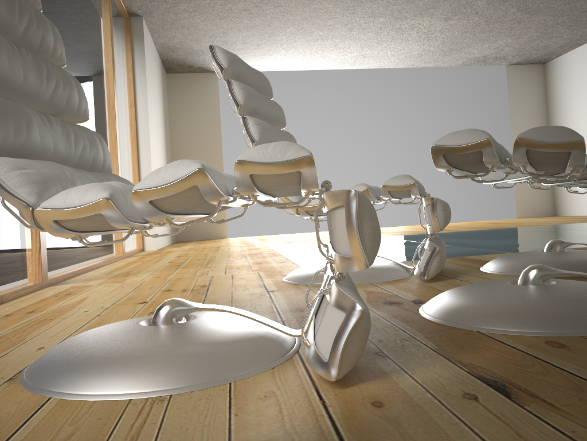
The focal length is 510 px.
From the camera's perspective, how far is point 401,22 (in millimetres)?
5954

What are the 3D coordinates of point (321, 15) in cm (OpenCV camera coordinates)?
(31, -209, 560)

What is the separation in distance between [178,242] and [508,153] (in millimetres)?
6224

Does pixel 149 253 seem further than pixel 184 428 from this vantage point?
Yes

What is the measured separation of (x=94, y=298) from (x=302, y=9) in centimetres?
432

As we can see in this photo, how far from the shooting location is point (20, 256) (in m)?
2.21

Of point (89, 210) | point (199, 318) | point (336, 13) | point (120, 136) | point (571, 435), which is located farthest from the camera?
point (336, 13)

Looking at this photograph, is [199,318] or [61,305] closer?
[199,318]

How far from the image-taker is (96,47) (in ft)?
12.6

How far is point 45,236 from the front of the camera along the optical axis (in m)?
2.47

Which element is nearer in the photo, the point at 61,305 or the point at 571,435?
the point at 571,435

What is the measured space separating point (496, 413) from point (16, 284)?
2.08 metres

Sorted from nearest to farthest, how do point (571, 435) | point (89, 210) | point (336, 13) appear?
point (571, 435) → point (89, 210) → point (336, 13)

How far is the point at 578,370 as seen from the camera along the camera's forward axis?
79 cm

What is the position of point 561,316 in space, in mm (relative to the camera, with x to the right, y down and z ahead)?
(541, 223, 1026)

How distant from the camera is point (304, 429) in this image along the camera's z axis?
2.08 ft

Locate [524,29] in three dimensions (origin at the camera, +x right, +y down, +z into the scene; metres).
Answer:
(2.94, -2.24, 6.48)

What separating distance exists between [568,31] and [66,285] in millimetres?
6836

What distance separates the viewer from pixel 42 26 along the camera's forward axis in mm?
1206

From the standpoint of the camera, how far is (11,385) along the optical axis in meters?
0.89

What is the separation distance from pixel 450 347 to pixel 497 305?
0.22 meters

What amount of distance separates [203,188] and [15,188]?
29cm

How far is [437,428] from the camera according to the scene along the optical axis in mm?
612
